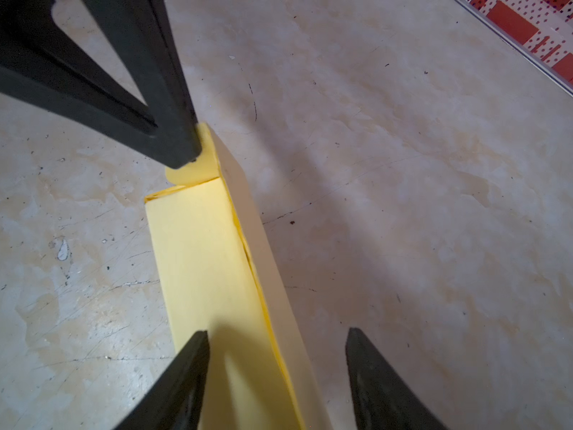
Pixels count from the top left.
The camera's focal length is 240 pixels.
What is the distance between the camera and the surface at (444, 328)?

8.3 in.

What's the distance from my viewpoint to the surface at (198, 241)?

3.9 in.

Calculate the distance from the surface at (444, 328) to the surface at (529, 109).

10.6 in.

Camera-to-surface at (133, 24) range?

2.3 in.

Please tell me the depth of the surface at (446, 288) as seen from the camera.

8.7 in.

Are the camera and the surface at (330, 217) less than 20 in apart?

Yes.

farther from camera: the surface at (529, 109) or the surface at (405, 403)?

The surface at (529, 109).

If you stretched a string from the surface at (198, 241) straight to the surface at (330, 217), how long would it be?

6.0 in.

